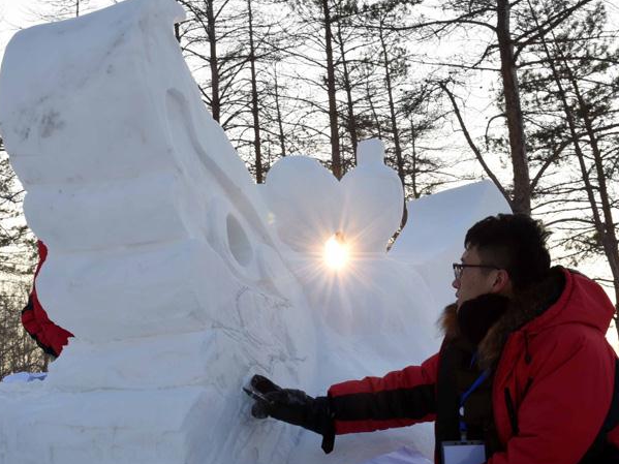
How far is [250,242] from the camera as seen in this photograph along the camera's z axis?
2403mm

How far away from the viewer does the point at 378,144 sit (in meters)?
3.56

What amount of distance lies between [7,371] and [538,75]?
22.3 m

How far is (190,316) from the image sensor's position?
1871 millimetres

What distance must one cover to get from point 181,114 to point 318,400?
1.04 metres

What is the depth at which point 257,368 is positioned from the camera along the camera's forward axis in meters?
2.14

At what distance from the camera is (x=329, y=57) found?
39.0 feet

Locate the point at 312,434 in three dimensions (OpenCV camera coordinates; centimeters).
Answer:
(1, 72, 227)

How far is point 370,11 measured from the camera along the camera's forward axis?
8892 mm

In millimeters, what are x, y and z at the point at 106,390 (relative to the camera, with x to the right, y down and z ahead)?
(-611, 477, 1922)

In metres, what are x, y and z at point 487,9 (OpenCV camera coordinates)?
(2.09, -2.61, 7.55)

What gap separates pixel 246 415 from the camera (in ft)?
6.51

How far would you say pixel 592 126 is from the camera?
1002 centimetres

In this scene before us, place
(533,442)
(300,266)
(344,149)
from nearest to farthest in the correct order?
1. (533,442)
2. (300,266)
3. (344,149)

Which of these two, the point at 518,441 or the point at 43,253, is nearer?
the point at 518,441

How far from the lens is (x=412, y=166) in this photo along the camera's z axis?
46.4 feet

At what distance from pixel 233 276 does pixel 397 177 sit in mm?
1496

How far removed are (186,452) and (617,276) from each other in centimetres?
952

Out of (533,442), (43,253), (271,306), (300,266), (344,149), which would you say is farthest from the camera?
(344,149)

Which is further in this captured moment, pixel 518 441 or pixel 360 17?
pixel 360 17

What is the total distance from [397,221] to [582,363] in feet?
5.76

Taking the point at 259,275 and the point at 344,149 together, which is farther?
the point at 344,149

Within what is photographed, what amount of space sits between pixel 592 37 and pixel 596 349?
21.5 feet
